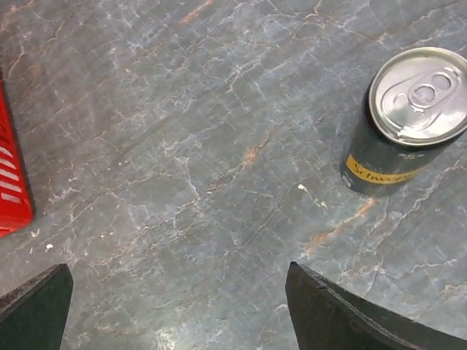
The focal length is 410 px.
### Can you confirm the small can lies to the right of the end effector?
Yep

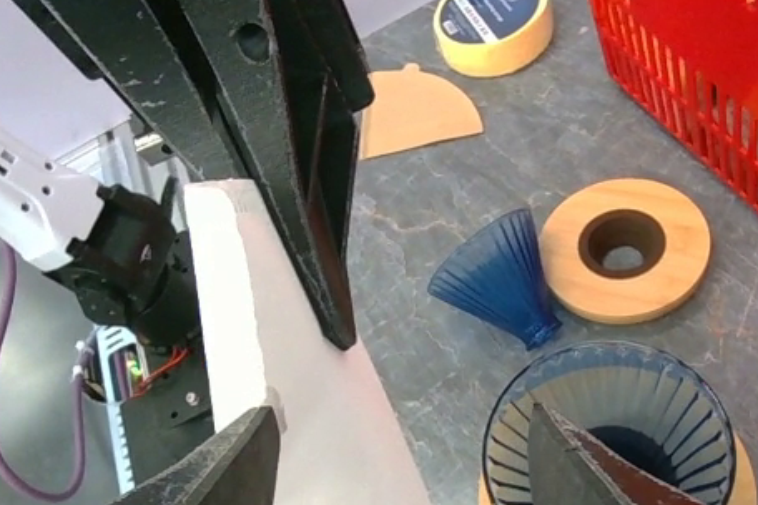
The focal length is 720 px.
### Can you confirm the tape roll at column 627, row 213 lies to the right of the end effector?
Yep

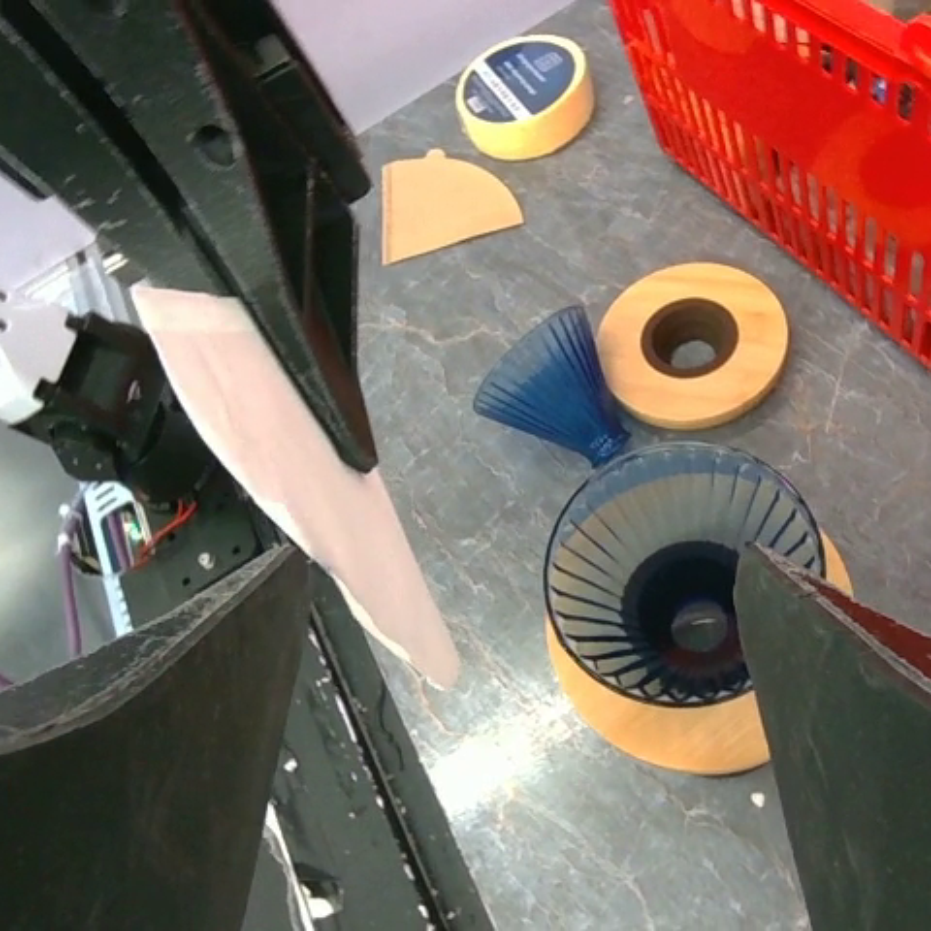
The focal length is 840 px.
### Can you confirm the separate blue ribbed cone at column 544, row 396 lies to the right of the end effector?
Yep

